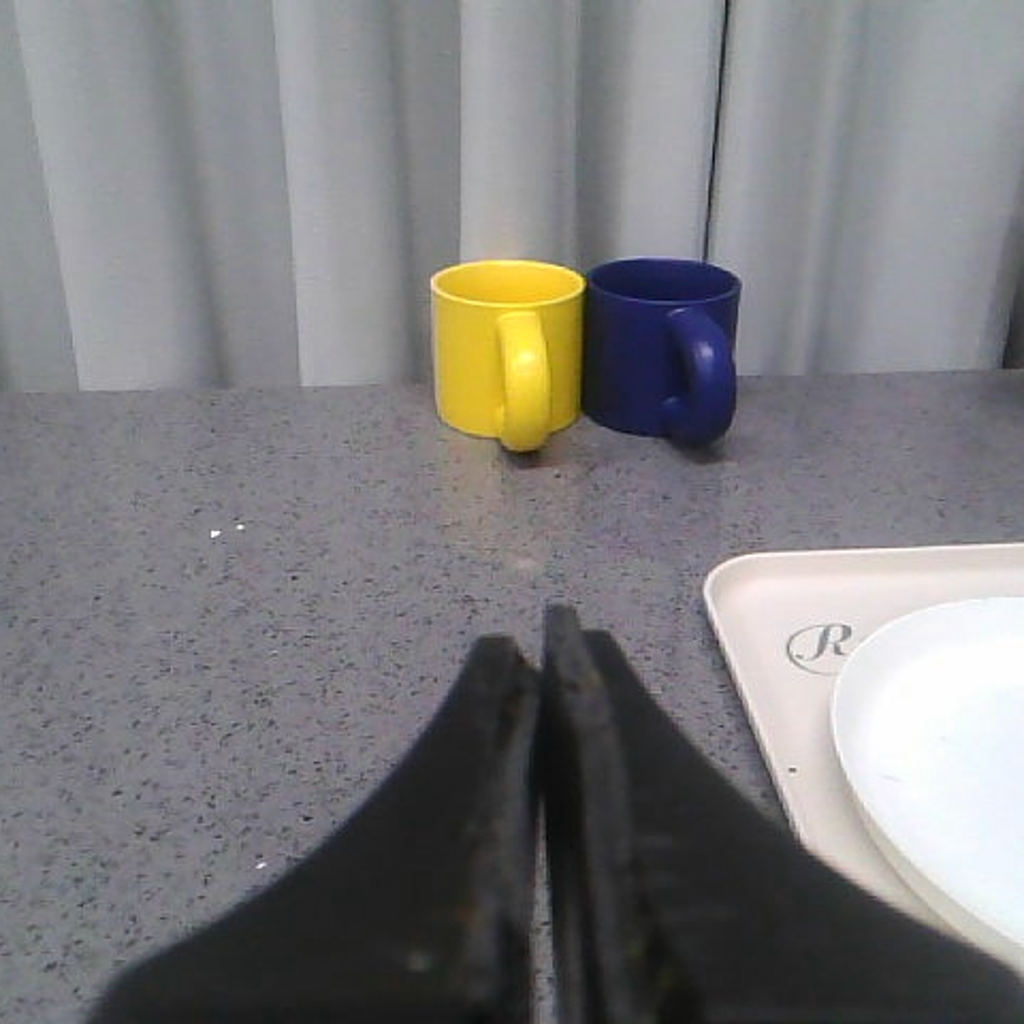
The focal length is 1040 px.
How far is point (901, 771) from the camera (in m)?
0.358
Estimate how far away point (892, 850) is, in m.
0.320
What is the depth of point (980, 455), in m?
0.584
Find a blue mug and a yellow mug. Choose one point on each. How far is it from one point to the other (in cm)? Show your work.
Blue mug: pixel (660, 318), depth ≈ 56.8 cm
Yellow mug: pixel (504, 314), depth ≈ 56.5 cm
Offset in the image plane ≈ 8.5 cm
Depth offset = 56.8 − 56.5 = 0.3 cm
Total distance = √(offset in the image plane² + depth offset²) = √(8.5² + 0.3²) = 8.5 cm
